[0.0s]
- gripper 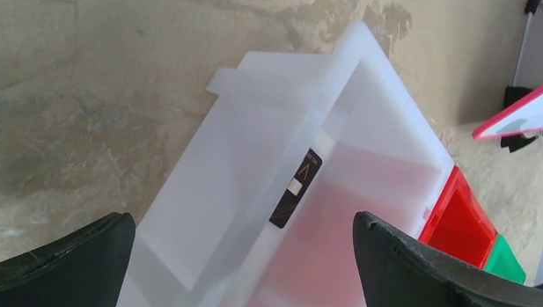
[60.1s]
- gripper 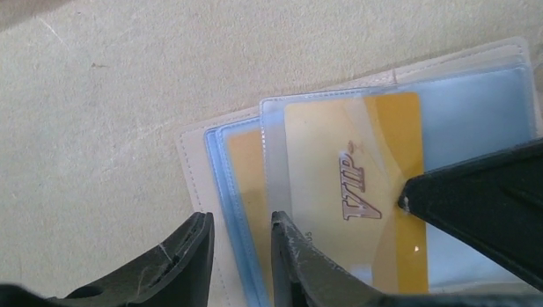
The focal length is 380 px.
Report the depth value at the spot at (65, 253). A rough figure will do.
About 18 cm from the camera.

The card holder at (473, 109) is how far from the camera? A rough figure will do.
17 cm from the camera.

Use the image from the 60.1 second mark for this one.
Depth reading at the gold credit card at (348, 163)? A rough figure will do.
The depth is 16 cm.

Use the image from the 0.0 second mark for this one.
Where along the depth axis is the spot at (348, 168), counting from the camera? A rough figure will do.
25 cm.

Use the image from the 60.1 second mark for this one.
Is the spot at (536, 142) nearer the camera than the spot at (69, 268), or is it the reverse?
It looks like the spot at (536, 142) is nearer.

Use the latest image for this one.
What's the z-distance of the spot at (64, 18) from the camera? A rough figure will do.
Approximately 17 cm.

